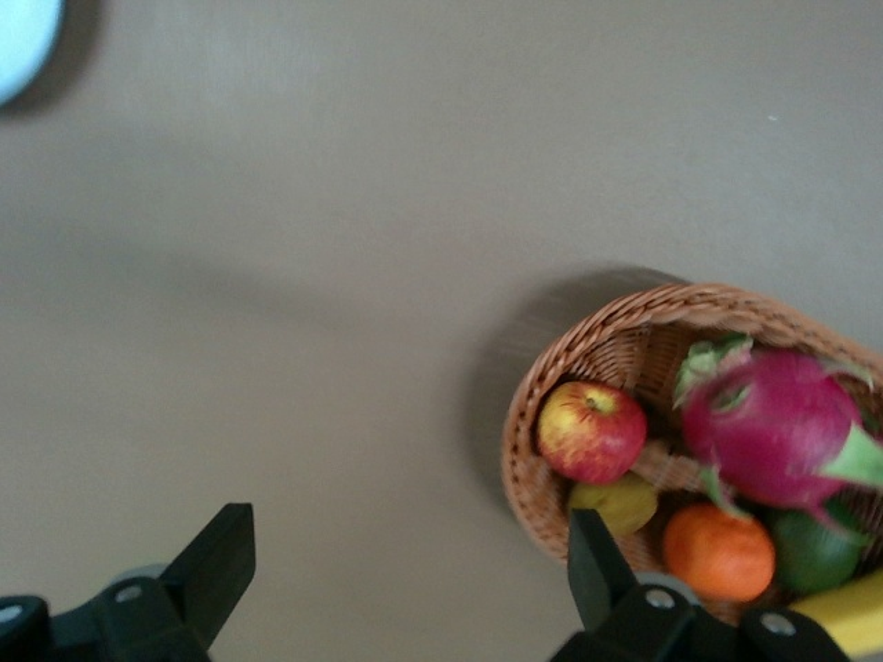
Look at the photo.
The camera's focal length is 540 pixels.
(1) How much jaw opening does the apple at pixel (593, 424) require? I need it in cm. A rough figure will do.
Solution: It measures about 7 centimetres.
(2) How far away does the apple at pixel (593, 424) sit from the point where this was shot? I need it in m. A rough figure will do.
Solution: About 0.35 metres from the camera.
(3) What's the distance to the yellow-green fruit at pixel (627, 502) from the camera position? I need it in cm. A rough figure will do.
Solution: Maybe 39 centimetres.
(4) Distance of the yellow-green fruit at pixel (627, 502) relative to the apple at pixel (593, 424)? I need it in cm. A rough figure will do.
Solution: My estimate is 8 centimetres.
